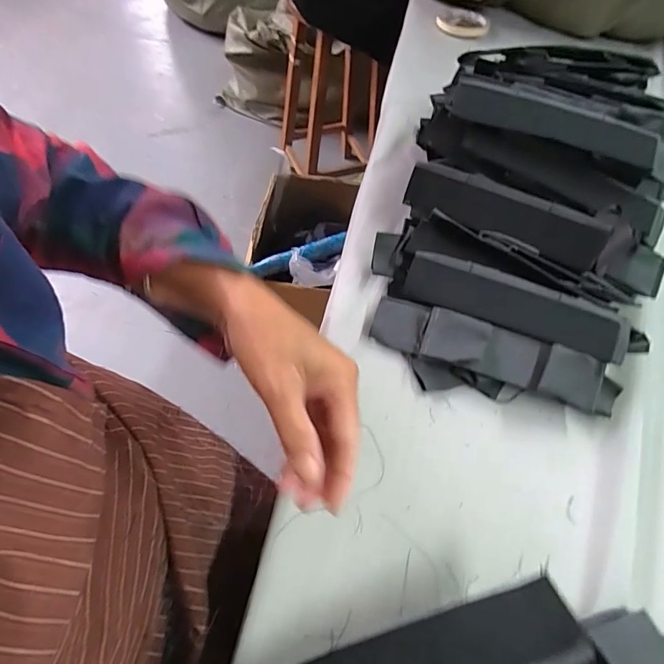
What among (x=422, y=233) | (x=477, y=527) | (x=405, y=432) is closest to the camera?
(x=477, y=527)

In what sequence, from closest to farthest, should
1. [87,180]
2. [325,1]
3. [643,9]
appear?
[87,180] → [643,9] → [325,1]

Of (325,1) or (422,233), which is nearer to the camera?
(422,233)

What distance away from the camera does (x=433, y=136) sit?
0.44 meters

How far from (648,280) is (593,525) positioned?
241mm

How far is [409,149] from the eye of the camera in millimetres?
559

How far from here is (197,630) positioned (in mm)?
328

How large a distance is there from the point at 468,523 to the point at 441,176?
311 millimetres

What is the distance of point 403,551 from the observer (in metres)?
0.33

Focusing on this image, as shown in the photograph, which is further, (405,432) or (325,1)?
(325,1)

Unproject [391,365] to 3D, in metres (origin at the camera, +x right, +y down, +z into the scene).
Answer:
(0.054, 0.030, 0.406)

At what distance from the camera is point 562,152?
0.40 m

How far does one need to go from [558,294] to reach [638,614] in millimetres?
243

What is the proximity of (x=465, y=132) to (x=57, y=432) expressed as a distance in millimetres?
402

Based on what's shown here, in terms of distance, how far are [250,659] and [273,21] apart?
180.0 cm

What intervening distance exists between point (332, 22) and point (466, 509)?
1053 mm

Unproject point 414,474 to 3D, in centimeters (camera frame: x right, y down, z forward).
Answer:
(6.6, 11.5, 35.8)

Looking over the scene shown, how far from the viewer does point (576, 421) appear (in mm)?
384

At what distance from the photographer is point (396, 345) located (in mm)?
408

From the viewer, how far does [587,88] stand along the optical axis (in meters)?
0.44

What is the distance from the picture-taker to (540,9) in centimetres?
77.1

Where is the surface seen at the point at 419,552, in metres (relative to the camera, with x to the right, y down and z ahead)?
(0.065, 0.162, 0.327)

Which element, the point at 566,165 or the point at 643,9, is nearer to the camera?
the point at 566,165
